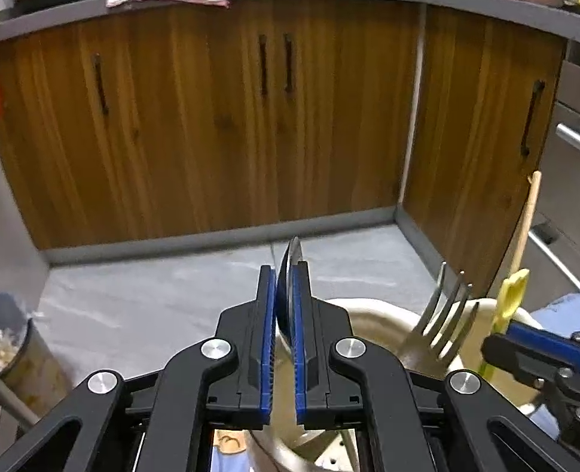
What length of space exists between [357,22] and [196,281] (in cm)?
84.2

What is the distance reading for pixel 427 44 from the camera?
0.83 metres

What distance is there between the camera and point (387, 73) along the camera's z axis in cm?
89.5

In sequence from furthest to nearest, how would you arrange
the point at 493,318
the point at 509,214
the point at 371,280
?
the point at 371,280
the point at 509,214
the point at 493,318

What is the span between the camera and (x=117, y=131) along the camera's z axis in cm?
83.1

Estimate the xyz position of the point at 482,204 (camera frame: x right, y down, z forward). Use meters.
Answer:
(0.442, -0.061, 0.763)

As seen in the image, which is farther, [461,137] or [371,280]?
[371,280]

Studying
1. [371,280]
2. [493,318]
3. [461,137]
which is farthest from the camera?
[371,280]

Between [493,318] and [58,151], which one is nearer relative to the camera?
[493,318]

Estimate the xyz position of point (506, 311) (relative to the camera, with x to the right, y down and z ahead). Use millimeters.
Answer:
(119, 45, 177)

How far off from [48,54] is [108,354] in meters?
0.76

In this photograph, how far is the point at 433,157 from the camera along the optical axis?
93.4 cm

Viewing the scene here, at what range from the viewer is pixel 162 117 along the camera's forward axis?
2.754ft

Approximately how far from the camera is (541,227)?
586mm

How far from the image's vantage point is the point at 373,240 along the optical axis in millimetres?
1205

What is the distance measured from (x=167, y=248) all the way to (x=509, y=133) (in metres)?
0.98

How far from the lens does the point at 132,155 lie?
882mm

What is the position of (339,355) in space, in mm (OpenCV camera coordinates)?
(11, 27, 80)

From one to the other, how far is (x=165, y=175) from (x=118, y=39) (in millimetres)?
383

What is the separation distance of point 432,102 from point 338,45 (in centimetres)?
29.3

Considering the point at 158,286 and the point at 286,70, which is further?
the point at 158,286

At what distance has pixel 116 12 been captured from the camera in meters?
0.64

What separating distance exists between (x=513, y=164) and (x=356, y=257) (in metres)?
0.61
